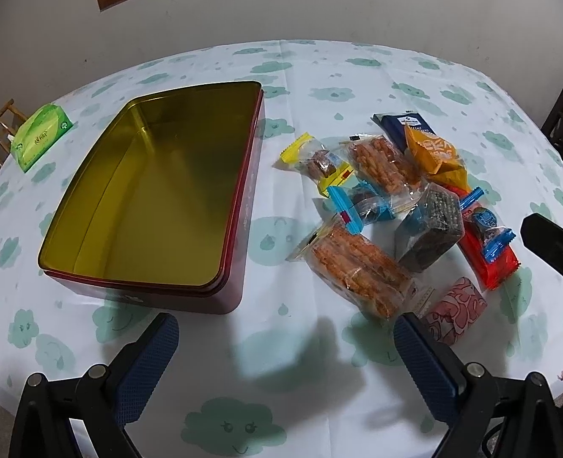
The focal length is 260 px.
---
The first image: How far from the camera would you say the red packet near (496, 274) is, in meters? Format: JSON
{"estimate_m": 0.164}
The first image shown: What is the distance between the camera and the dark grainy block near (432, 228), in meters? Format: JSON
{"estimate_m": 0.142}
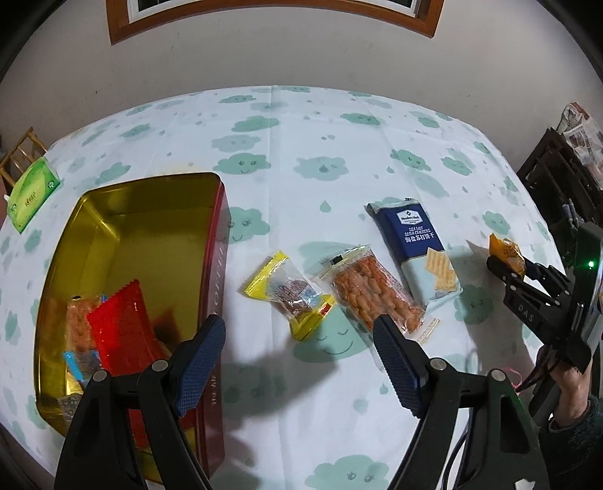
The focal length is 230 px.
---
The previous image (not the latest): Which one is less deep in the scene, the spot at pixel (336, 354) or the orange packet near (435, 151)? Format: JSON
{"estimate": "spot at pixel (336, 354)"}
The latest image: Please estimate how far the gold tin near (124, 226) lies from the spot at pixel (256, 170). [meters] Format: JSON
{"estimate_m": 0.164}
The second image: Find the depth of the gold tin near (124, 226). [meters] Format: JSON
{"estimate_m": 0.198}
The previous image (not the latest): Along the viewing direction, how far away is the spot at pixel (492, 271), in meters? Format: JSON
{"estimate_m": 0.165}
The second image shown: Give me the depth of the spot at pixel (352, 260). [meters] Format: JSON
{"estimate_m": 0.186}
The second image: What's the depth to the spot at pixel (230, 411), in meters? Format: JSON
{"estimate_m": 0.136}
